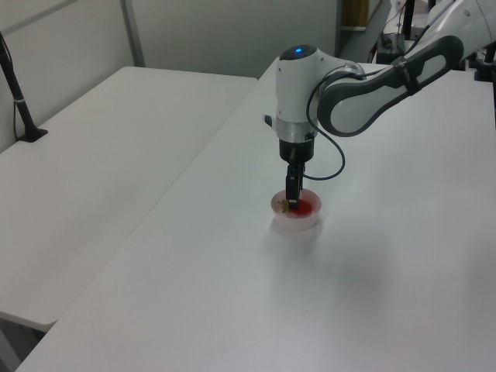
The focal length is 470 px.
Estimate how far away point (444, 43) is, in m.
0.770
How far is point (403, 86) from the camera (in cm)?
79.7
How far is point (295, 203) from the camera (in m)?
1.033
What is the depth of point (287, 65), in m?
0.867
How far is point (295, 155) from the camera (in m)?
0.976
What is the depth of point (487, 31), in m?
0.782
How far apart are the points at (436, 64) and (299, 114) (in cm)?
25.8
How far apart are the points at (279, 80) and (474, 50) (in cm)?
34.1
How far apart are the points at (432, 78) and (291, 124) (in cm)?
26.9
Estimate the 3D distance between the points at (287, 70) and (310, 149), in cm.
18.4
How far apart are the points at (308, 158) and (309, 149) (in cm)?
2.0
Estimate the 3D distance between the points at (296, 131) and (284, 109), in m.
0.049
